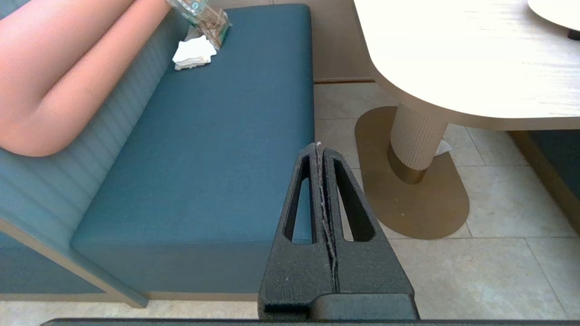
**distance camera the spot at pixel column 241, row 313
[metres]**
0.912 meters

**Tell me the distance from the camera to the spot at pixel column 319, row 26. [metres]**
1.427 meters

**how far is it the table pedestal located at column 414, row 140 to the floor tiles located at column 498, row 217
[metres]**
0.438 meters

